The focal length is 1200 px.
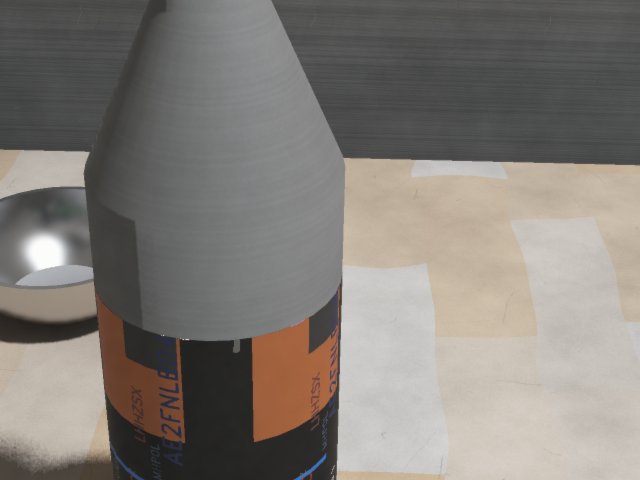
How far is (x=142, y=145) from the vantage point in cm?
32.0

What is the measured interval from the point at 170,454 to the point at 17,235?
0.309 m

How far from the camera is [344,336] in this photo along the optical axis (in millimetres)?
598

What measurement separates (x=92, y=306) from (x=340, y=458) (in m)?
0.145

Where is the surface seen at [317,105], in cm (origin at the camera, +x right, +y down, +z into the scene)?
(-0.1, -3.8, 34.0)

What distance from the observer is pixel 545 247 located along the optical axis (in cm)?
67.5

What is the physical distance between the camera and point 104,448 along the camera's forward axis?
523 mm

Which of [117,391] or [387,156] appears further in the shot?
[387,156]

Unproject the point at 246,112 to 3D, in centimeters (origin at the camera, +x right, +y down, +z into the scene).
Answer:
(-1.9, -3.4, 31.6)

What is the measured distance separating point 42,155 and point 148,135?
0.465 meters

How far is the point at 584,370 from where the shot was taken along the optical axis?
1.891 ft

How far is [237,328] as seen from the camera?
335 mm

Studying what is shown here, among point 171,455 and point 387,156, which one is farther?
point 387,156

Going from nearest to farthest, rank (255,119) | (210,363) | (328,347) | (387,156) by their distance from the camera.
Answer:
(255,119) → (210,363) → (328,347) → (387,156)

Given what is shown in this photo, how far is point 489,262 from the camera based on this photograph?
660 mm

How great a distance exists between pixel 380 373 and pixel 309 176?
10.17 inches

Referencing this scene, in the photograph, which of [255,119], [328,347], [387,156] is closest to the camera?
[255,119]

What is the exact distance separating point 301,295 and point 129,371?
57mm

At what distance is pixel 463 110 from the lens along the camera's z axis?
0.929m

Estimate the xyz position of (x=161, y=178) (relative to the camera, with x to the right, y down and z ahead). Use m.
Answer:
(-0.042, -0.016, 0.318)

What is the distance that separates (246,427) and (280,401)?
0.013 meters

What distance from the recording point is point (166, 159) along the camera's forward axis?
317mm
